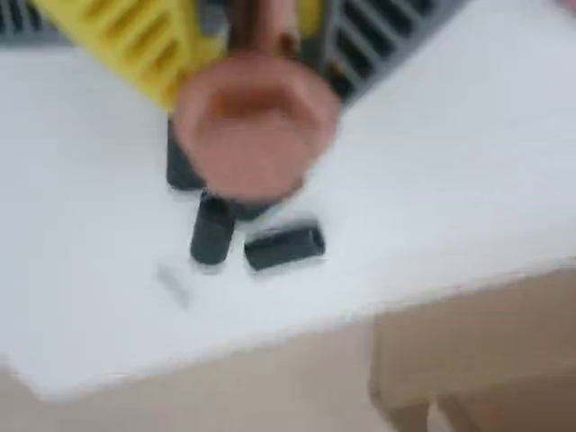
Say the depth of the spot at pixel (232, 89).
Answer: Approximately 71 mm.
